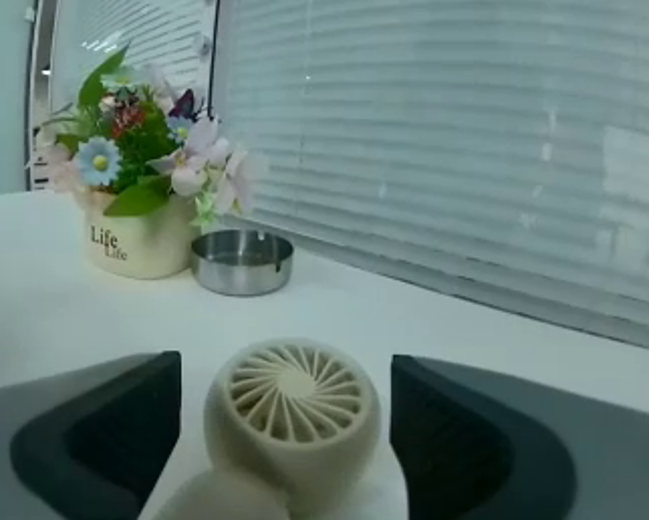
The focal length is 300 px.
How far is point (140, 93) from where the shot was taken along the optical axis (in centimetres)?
19.8

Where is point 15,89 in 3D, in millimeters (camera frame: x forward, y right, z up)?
(1095, -1868, 974)

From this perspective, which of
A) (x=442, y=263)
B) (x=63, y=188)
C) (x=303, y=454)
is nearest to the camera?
(x=303, y=454)

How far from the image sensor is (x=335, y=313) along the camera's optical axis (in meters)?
0.260

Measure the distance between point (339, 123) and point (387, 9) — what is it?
5.75 inches

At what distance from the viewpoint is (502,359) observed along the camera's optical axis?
0.220m

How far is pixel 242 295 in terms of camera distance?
26.6cm

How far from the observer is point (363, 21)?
0.287m

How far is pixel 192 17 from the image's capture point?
39.3 centimetres

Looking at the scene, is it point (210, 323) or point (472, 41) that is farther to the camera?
point (472, 41)

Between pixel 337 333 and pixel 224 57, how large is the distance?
1.407 ft

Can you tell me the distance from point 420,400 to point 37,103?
2453 millimetres

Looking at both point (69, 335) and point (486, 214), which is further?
point (486, 214)

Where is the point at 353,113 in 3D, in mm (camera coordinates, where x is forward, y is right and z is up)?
(330, 37, 170)

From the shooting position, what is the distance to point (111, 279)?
0.247 meters

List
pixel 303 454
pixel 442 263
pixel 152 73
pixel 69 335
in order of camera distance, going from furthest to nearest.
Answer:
pixel 442 263, pixel 152 73, pixel 69 335, pixel 303 454

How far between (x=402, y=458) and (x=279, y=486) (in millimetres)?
36

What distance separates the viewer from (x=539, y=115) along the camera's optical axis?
24.1 cm

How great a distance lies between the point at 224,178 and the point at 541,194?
29.2 centimetres

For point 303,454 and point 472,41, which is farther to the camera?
point 472,41

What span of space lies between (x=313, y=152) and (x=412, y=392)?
339mm

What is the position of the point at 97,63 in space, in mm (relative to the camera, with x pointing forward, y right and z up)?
(599, -633, 540)

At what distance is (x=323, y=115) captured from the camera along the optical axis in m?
0.349
